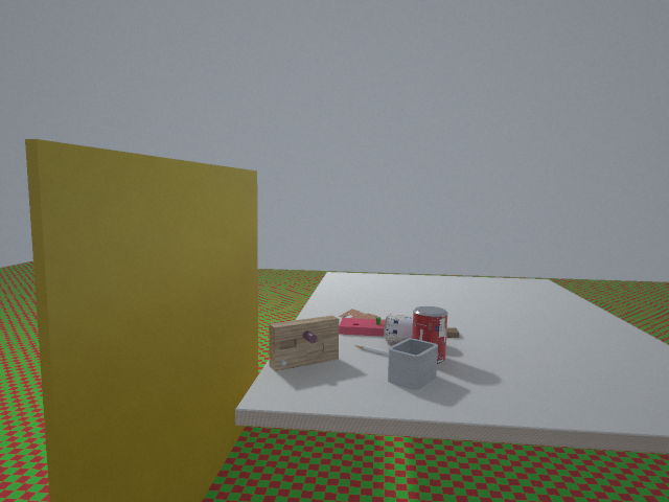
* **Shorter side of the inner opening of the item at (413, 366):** 55 millimetres
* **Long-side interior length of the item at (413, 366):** 78 millimetres
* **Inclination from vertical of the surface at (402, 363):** 0°
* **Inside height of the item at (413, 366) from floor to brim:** 58 millimetres
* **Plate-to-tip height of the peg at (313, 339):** 31 millimetres
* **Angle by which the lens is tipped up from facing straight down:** 82°
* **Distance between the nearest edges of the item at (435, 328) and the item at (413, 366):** 39 millimetres
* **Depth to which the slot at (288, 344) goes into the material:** 11 millimetres
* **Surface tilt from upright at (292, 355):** 0°
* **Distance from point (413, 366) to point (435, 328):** 147 millimetres
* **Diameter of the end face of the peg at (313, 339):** 18 millimetres
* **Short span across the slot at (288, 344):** 18 millimetres
